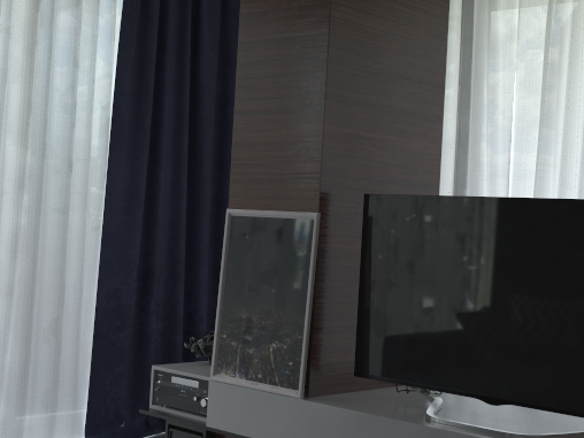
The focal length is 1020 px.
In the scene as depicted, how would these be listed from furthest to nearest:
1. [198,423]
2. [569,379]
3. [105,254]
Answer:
[105,254] → [198,423] → [569,379]

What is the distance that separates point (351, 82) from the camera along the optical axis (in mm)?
3973

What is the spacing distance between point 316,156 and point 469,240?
69cm

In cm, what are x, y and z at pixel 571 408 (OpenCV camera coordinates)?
(91, 61, 328)

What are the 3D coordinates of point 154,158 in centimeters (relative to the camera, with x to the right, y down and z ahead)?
(-73, -33, 541)

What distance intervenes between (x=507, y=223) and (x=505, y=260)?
5.0 inches

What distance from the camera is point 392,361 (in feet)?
12.4

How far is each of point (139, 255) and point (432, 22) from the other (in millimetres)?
2052

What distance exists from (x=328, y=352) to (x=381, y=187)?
710 mm

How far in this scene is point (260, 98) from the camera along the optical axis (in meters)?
4.10

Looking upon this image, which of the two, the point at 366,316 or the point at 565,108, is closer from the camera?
the point at 366,316

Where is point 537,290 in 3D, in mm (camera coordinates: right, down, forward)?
(820, 238, 3386)

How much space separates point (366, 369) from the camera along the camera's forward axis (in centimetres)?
386

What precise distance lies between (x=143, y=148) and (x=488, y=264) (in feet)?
7.74

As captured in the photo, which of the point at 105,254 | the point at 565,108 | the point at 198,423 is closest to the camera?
the point at 198,423

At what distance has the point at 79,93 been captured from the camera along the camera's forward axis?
510 cm

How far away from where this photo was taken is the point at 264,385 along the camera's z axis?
12.9 feet

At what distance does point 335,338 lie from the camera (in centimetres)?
396

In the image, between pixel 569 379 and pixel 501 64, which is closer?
pixel 569 379

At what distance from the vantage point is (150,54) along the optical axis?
5.31 m

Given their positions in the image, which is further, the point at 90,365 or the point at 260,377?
the point at 90,365

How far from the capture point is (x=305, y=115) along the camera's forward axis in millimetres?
3928

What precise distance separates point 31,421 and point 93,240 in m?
0.93
